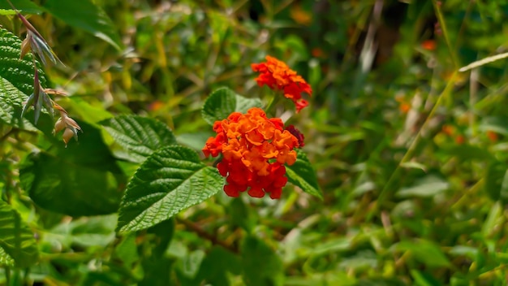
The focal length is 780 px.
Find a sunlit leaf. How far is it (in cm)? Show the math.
Pixel: (166, 188)
Edge pixels: (118, 218), (205, 165)
Span in the image = sqrt((205 - 118)**2 + (218 - 165)**2) = 102 px
Physical span ~ 3.7 cm
Depth = focal length * physical span / span in the image = 780 * 3.7 / 102 = 28.3 cm
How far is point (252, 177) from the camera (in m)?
0.283
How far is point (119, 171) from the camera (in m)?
0.329
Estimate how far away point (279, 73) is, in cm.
32.5
